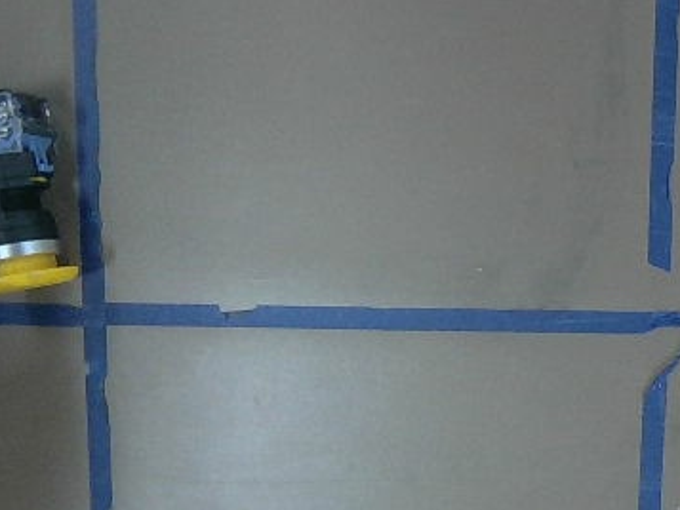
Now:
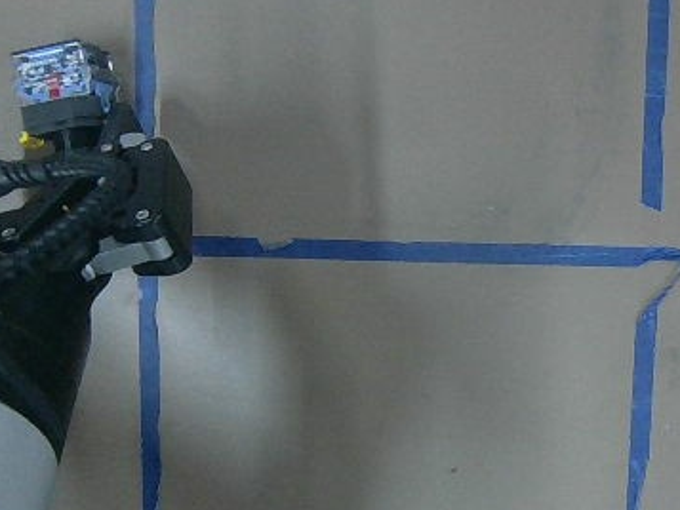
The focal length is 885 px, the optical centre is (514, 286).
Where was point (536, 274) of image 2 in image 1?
[531, 343]
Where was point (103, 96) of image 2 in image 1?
[38, 151]
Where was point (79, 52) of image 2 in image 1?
[8, 103]
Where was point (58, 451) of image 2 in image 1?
moved
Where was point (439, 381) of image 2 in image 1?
[423, 462]
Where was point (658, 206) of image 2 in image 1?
[667, 266]
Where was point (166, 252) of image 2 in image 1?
moved
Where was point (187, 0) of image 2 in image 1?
[134, 40]
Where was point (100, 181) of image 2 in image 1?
moved
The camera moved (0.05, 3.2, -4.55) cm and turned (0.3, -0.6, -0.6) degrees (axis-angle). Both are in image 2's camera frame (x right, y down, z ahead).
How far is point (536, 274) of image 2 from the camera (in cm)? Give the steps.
Match in image 1: (531, 343)
Lens distortion: small
Without the rotation = (531, 343) rotated by (-0.3, 0.6, 0.6) degrees = (540, 348)
Disparity in y = 348 - 274 = 74 px
Pixels from centre = 348 - 286 = 62 px
Depth = (focal length * move down - pixels from centre * move ahead) / disparity = (885 * 3.2 - 62 * (-4.55)) / 74 = (2832 - (-282.1)) / 74 = 3114.1 / 74 = 42.1 cm
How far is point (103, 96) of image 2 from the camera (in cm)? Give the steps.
Match in image 1: (38, 151)
Lens distortion: small
Without the rotation = (38, 151) rotated by (-0.3, 0.6, 0.6) degrees = (52, 152)
Disparity in y = 152 - 96 = 56 px
Pixels from centre = 152 - 286 = -134 px
Depth = (focal length * move down - pixels from centre * move ahead) / disparity = (885 * 3.2 - (-134) * (-4.55)) / 56 = (2832 - 609.7) / 56 = 2222.3 / 56 = 39.7 cm
